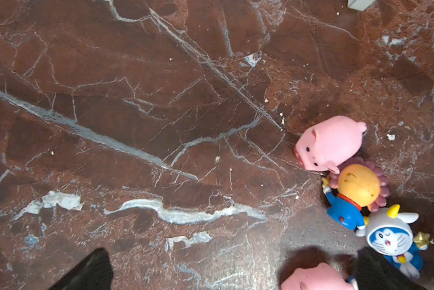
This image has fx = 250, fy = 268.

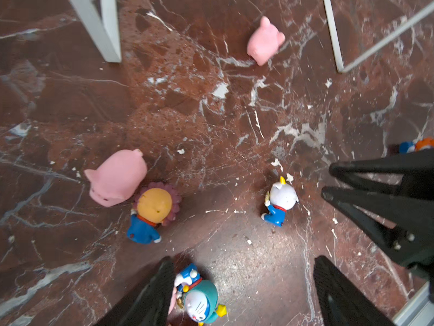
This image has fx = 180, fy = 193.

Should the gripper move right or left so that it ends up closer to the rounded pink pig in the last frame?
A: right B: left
B: left
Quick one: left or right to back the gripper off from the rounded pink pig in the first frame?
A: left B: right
A: left
